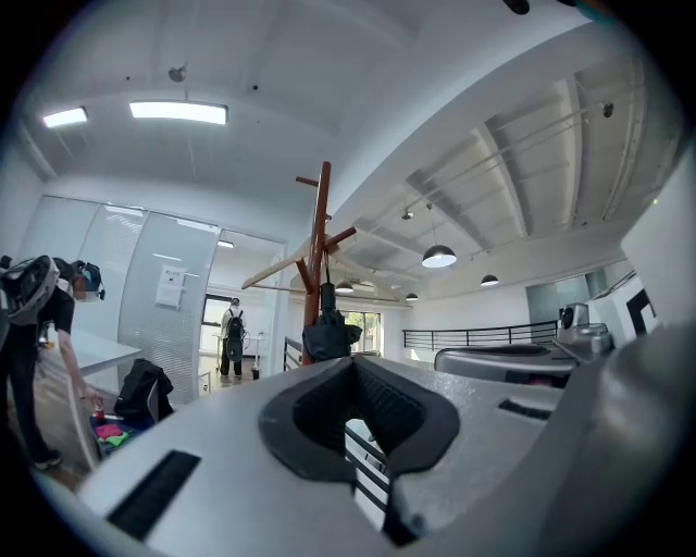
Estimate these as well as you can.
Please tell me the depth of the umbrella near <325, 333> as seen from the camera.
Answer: 28.2cm
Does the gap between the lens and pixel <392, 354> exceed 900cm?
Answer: no
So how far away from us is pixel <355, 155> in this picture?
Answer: 143.0cm
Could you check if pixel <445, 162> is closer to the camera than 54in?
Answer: no
